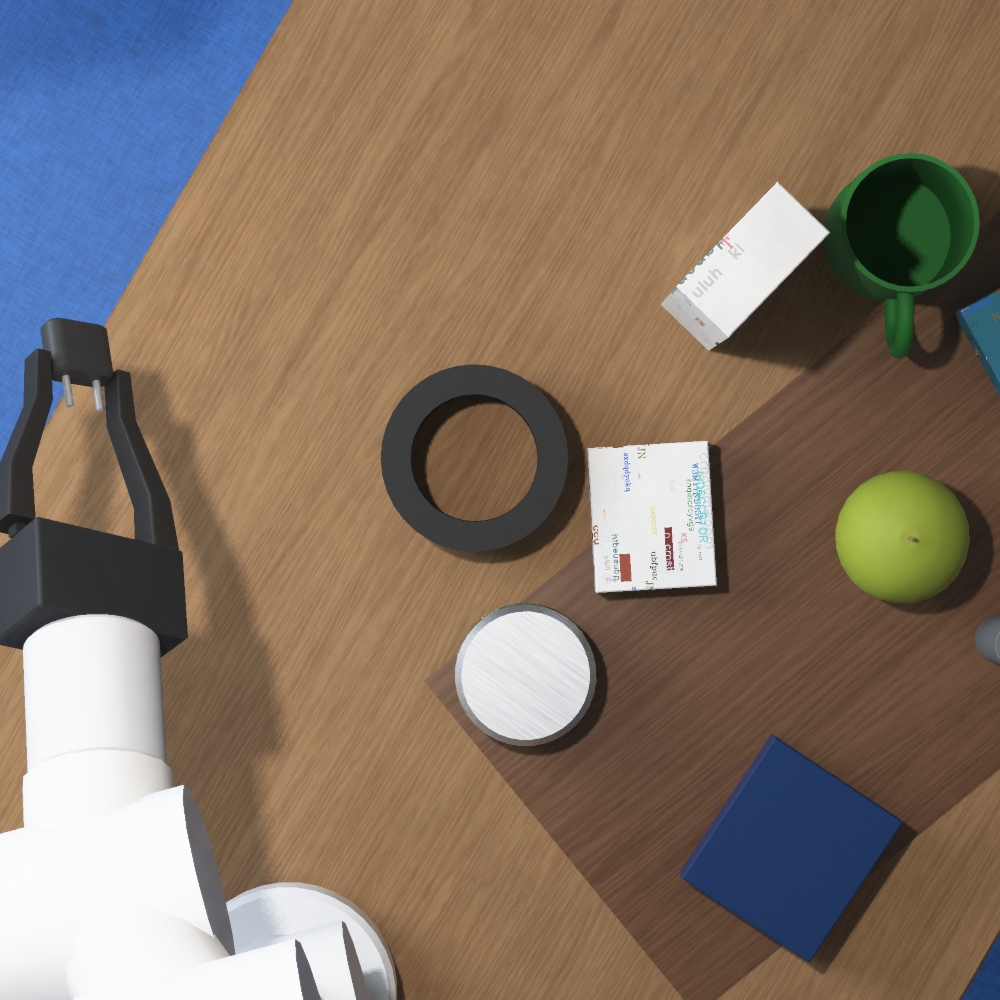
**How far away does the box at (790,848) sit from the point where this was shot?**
2.04 meters

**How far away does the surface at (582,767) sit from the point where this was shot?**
2.07 meters

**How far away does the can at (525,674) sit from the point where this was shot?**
2.03 meters

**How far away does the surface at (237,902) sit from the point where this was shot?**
2.04 meters

